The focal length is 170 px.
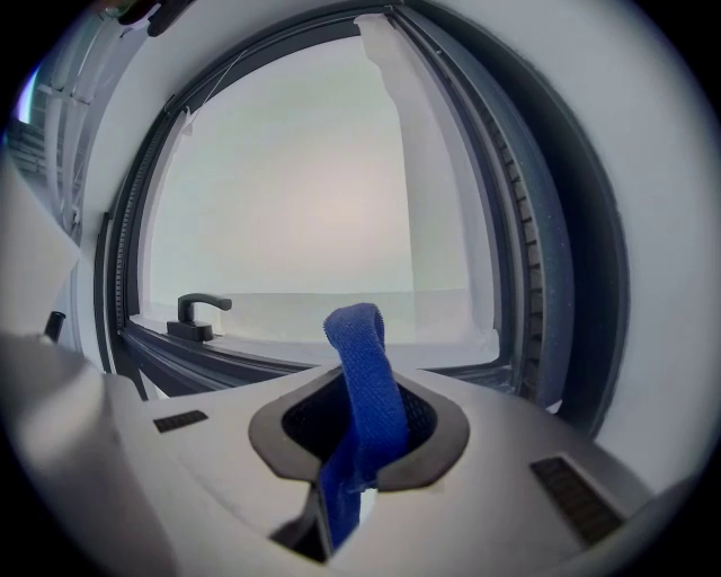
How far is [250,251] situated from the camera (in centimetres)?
18.9

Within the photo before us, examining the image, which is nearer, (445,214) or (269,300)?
(445,214)

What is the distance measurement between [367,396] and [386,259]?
12.0 centimetres

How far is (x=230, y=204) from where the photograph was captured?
0.20 m

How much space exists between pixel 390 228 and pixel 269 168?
18.7 centimetres

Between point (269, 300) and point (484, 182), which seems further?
point (269, 300)

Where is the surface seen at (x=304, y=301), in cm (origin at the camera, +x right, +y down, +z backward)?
(-6.2, 1.8, -17.4)

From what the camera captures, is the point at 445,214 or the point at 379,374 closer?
the point at 379,374

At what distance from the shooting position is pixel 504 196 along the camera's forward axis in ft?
0.30

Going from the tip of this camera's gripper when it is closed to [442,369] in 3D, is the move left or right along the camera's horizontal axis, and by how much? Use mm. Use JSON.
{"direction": "right", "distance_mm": 68}

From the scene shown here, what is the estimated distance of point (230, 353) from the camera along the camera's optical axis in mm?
146

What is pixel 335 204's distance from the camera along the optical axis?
169mm

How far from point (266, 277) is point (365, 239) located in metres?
0.12

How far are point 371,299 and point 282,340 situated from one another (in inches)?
4.50

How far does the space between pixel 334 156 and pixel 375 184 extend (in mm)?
67

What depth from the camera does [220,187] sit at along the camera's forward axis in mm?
208

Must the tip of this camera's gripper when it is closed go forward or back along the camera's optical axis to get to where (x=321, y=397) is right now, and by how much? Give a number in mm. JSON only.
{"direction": "back", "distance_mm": 32}

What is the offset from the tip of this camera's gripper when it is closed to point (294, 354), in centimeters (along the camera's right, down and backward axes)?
(-5.8, 1.4, -4.2)

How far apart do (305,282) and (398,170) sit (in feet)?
0.50

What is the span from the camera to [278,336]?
0.18m

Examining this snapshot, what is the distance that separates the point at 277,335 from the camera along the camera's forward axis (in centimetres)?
18.0

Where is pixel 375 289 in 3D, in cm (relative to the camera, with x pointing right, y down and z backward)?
(1.2, 0.4, -16.2)

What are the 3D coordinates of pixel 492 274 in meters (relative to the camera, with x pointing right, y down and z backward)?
(0.100, -0.008, -0.112)

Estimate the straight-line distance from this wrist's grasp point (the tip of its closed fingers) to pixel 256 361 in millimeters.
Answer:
98

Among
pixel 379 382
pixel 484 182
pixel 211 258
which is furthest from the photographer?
pixel 211 258

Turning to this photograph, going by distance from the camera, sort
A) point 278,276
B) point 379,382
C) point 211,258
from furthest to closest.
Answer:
point 211,258 > point 278,276 > point 379,382

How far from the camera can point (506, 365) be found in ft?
0.30
